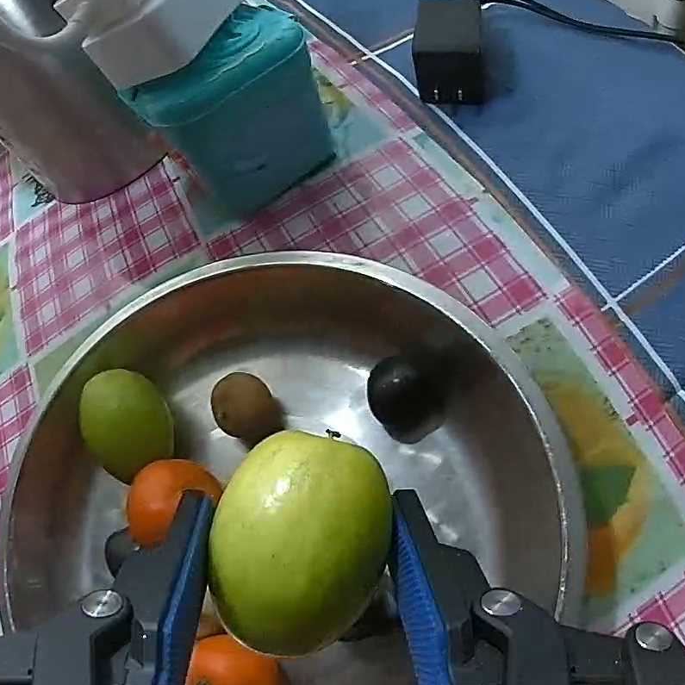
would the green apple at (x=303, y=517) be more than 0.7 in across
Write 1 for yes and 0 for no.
1
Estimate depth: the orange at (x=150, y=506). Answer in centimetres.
The orange at (x=150, y=506) sits about 19 cm away.
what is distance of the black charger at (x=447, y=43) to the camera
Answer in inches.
I'd say 9 in.
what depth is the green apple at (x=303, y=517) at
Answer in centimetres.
Looks like 9 cm.
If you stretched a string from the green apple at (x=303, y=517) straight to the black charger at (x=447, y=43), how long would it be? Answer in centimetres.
My estimate is 25 cm.
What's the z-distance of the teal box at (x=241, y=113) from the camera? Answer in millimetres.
I'd estimate 211 mm.
